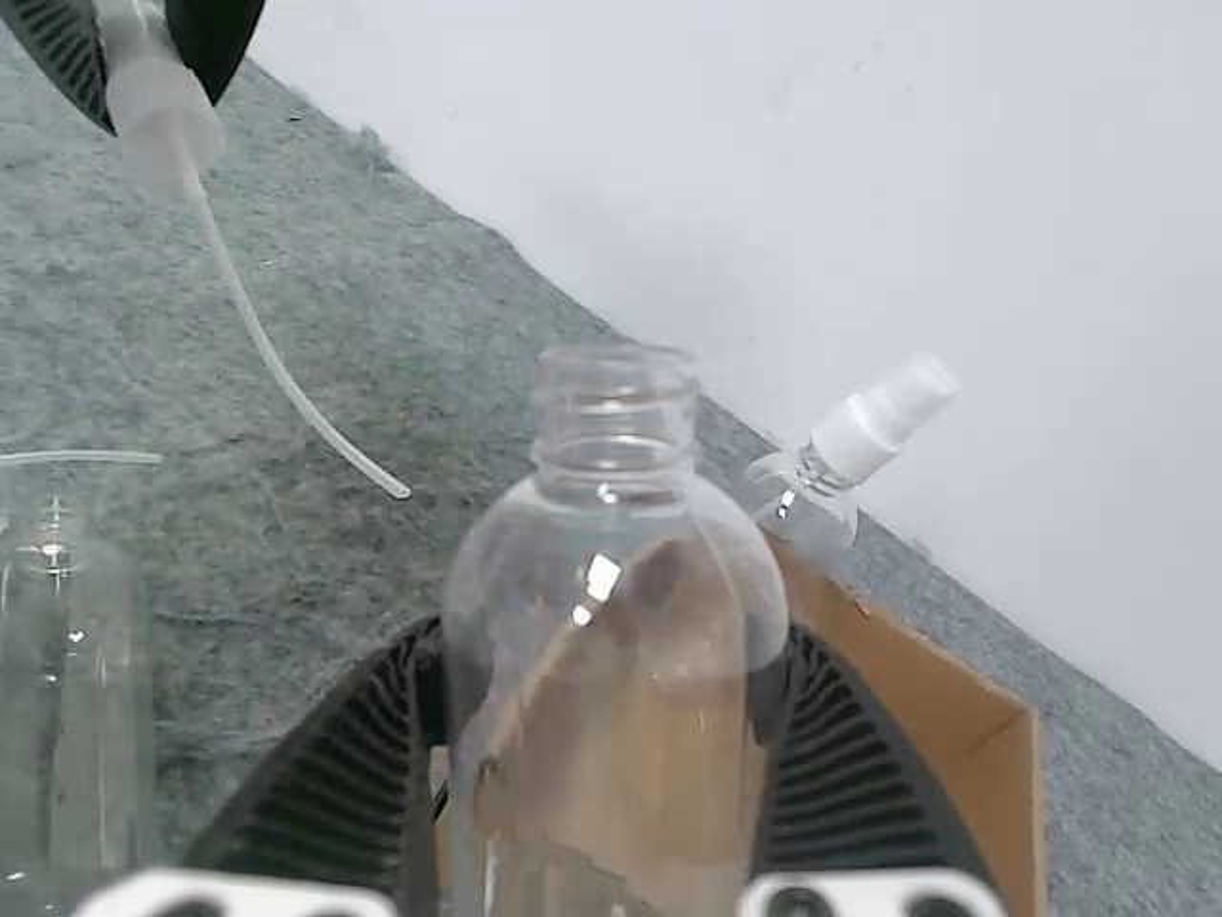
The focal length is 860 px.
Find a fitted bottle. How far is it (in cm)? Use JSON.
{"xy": [799, 495], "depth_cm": 28.0}
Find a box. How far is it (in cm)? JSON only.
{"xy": [978, 736], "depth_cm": 31.8}
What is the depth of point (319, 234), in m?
0.432
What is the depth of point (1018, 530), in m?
0.434
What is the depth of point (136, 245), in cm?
36.8
